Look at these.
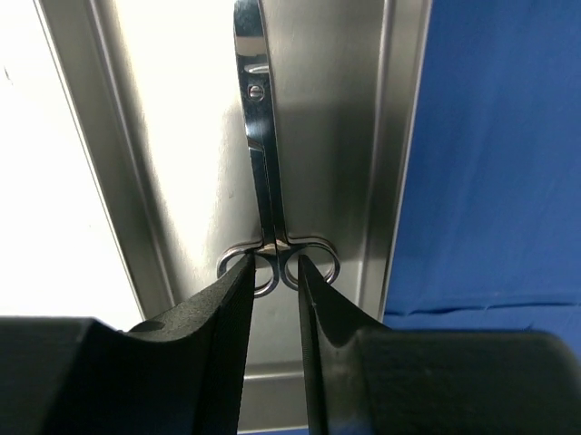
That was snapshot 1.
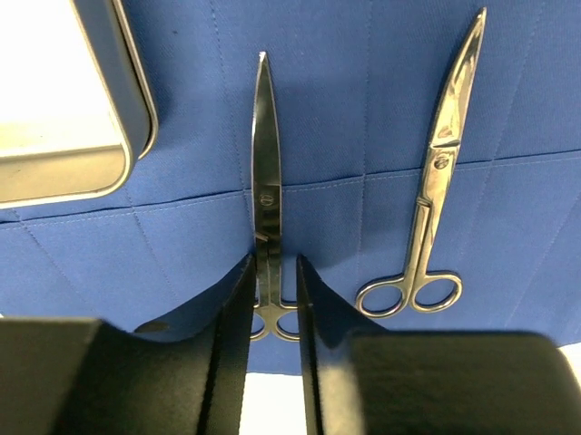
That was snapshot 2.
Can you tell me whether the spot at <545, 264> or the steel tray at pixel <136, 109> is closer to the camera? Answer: the steel tray at pixel <136, 109>
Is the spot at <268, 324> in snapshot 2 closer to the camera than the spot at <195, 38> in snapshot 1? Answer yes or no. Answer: no
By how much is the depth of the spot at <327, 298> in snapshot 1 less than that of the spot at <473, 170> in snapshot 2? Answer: 33 millimetres
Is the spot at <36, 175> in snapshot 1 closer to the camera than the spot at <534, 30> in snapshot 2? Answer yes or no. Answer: no
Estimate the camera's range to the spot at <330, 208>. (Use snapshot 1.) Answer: 140 millimetres
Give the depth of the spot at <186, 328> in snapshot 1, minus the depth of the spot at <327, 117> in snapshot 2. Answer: -39 millimetres
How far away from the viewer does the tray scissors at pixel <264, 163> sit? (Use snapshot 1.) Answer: 127 millimetres
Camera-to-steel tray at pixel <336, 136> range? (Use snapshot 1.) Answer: 125 millimetres
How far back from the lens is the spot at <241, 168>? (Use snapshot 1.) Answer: 129 millimetres
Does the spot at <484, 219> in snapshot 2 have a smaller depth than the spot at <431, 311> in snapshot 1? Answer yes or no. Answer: yes
